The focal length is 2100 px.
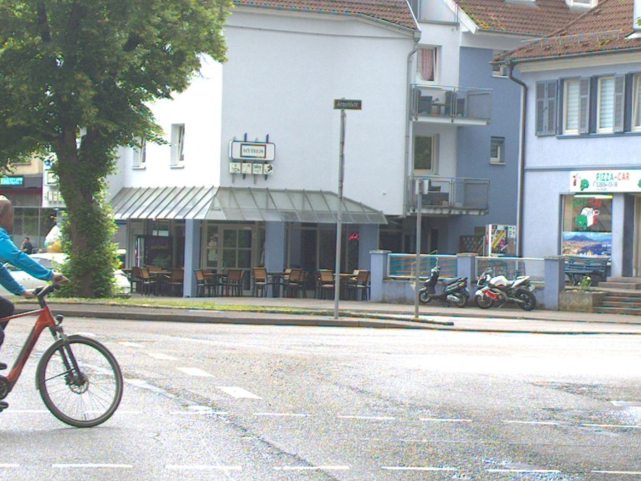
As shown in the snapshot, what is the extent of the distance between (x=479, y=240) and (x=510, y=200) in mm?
1862

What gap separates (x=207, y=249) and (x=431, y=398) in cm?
4503

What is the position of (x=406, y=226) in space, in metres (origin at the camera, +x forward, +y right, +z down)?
(72.90, 3.00, -0.50)

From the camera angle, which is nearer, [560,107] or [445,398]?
[445,398]

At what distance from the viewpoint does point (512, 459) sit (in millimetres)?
14785

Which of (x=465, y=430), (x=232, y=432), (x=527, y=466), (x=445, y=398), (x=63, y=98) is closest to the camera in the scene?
(x=527, y=466)

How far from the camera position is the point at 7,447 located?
1476cm

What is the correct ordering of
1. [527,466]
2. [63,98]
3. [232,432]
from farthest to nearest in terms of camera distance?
[63,98] → [232,432] → [527,466]

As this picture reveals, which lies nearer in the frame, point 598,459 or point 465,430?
point 598,459

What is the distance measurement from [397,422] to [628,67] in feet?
140

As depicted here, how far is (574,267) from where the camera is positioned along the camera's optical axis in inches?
2205

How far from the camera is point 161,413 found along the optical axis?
58.0ft

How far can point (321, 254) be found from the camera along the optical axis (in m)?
73.1

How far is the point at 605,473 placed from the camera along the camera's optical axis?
14.0 m

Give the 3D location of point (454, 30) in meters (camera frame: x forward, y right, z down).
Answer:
(67.69, 4.32, -6.72)

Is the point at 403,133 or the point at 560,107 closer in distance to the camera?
the point at 560,107

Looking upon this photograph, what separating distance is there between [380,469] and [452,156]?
178 ft

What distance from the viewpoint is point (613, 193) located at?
5953 centimetres

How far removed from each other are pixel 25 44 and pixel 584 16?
27.6m

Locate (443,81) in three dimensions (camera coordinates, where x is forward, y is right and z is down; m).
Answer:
(67.86, 3.99, -5.11)

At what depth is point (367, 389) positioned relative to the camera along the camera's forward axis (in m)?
21.6

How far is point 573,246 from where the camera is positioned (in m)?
61.0

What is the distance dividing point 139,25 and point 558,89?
18715 mm
